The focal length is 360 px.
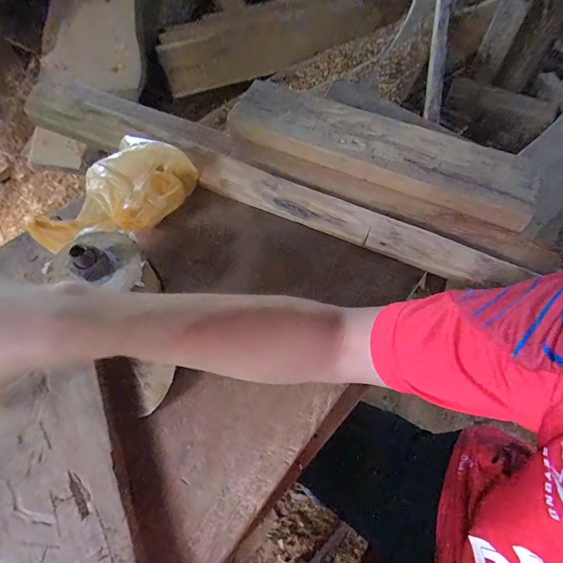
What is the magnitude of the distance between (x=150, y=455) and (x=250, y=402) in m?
0.110

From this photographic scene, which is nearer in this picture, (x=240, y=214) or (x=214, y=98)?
(x=240, y=214)

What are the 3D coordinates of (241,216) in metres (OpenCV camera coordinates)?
(-0.057, -0.095, 0.527)

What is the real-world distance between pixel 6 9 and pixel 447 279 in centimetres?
210.0

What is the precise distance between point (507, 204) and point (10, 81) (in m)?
2.155

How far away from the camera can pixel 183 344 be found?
0.276 m

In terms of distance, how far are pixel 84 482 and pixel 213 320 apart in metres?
0.209

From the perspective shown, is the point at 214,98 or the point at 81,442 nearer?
the point at 81,442

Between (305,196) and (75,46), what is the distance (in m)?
1.673

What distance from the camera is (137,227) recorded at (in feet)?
1.567

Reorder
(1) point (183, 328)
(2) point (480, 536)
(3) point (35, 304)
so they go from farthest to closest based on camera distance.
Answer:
(2) point (480, 536)
(1) point (183, 328)
(3) point (35, 304)

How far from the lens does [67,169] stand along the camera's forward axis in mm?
1371

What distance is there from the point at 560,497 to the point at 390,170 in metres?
0.395

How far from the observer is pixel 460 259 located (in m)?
0.447

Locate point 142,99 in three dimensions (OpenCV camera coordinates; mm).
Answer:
(-618, -807, 1615)

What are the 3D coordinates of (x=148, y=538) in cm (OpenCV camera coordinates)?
(-11.9, 23.1, 32.8)

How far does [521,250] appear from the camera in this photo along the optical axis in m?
0.475

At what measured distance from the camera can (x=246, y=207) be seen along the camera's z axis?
1.717ft

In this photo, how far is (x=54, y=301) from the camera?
0.227m

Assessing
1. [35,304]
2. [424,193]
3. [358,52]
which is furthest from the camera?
[358,52]

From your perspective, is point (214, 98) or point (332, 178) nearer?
point (332, 178)

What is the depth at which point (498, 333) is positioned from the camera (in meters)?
0.253

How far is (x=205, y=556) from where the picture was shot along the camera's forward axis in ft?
1.076
